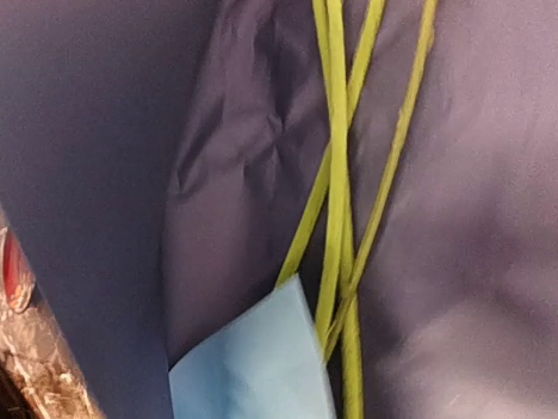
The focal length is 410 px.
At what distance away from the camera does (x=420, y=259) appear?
171mm

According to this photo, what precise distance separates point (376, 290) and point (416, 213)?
0.040 meters

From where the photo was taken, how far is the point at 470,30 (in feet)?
0.567

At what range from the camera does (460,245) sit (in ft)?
0.528

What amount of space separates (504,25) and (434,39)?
0.037m

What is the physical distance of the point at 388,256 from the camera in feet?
0.592

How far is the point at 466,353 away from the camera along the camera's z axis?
0.492 ft

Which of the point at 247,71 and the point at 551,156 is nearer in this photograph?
the point at 551,156

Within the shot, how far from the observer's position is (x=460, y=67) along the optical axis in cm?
17.4

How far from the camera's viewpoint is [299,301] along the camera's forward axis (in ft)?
0.645

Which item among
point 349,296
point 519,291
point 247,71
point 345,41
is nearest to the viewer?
point 519,291

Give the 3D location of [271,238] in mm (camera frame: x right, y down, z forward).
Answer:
(-4, 15, 219)

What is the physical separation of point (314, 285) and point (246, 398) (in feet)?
0.241

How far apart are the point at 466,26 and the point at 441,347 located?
0.150m

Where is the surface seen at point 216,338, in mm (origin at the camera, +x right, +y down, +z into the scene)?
(-35, 73, 222)

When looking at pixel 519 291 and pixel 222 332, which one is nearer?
pixel 519 291

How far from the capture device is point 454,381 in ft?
0.492

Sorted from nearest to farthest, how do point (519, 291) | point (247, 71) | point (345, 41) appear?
point (519, 291), point (345, 41), point (247, 71)

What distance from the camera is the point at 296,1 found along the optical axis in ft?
0.785

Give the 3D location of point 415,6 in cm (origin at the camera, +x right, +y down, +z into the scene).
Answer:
(7.3, -10.8, 19.2)

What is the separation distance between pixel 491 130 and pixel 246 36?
168 millimetres

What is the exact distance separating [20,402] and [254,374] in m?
0.425

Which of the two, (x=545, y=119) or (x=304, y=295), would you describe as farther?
(x=304, y=295)
